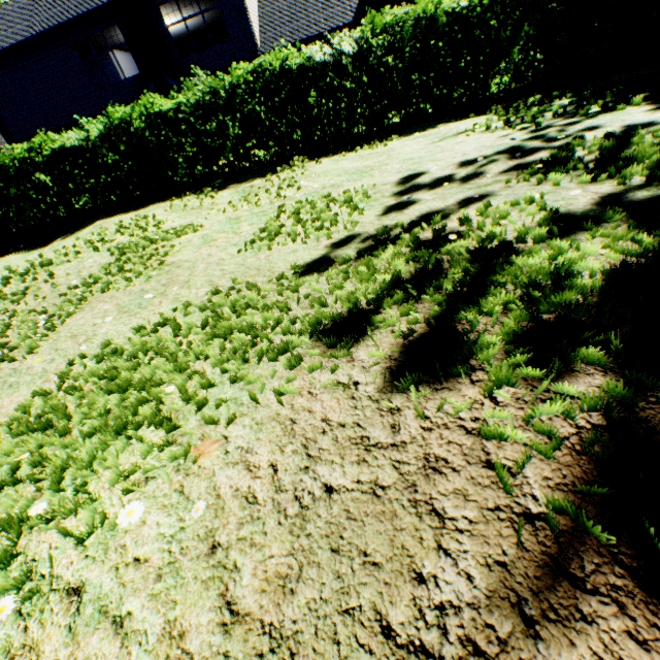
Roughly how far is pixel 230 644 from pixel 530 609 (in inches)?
33.2

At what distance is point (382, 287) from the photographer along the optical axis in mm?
2367

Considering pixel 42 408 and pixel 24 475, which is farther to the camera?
pixel 42 408

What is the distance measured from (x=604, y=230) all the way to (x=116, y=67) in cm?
2868

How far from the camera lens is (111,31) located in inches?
688

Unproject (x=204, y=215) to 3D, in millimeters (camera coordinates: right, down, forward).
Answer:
(-2609, -2394, 6871)

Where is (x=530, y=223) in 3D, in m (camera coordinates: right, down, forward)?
(1.44, -0.77, 2.38)

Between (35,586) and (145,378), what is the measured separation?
1.11 m

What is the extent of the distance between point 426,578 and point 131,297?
4.08m

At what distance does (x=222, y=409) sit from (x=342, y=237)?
2357 millimetres

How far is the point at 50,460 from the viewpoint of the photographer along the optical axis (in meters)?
1.81

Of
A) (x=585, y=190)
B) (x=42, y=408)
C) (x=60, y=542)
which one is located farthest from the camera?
(x=585, y=190)

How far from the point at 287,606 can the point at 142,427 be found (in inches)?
52.3

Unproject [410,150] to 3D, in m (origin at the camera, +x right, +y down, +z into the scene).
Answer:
(1.44, -3.20, 5.88)

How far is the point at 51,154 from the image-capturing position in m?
10.1

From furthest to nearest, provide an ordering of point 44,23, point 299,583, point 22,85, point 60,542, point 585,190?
point 22,85
point 44,23
point 585,190
point 60,542
point 299,583

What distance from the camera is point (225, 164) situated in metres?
9.38

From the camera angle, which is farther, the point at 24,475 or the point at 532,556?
the point at 24,475

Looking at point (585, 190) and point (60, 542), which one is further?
point (585, 190)

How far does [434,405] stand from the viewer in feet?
4.81

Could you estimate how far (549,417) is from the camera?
1.27m

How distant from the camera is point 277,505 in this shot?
128 centimetres

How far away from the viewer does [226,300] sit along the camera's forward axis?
2.95 m
